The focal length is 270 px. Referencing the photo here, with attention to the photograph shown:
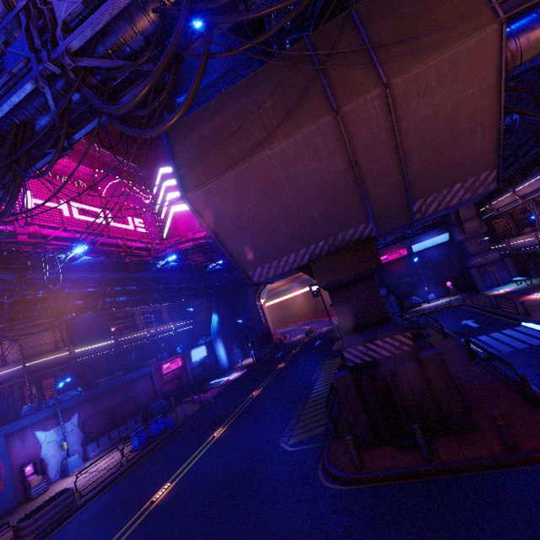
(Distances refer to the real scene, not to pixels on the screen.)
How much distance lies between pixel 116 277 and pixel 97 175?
24324 millimetres

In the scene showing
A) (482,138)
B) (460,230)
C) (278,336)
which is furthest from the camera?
(278,336)

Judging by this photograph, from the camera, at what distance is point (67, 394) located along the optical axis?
2109 centimetres

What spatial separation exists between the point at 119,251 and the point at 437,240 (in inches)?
1629

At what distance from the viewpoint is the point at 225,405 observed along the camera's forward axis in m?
22.4

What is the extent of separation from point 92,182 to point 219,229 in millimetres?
37191

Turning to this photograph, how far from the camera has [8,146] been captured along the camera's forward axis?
8766mm

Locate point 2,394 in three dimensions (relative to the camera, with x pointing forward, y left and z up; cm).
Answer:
(2427, 2400, -1118)

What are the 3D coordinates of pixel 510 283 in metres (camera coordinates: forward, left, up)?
(30.20, -26.85, -1.46)

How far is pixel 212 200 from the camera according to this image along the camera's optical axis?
32.2ft

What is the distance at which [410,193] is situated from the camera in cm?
962

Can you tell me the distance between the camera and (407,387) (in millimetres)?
9828

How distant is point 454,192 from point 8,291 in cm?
2161

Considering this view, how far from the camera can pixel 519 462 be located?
292 inches

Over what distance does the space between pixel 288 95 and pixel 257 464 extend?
1456 centimetres

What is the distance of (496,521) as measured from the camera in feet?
20.3

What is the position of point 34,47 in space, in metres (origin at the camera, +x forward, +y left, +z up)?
(8.19, 7.15, 6.74)

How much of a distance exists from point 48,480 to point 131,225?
1179 inches

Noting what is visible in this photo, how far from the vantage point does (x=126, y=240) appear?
3731cm

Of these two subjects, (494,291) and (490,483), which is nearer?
(490,483)

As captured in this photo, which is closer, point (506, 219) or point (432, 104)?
point (432, 104)

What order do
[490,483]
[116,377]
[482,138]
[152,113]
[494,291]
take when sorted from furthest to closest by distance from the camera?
[152,113] > [494,291] > [116,377] > [482,138] > [490,483]

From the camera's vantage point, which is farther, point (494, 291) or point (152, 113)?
point (152, 113)
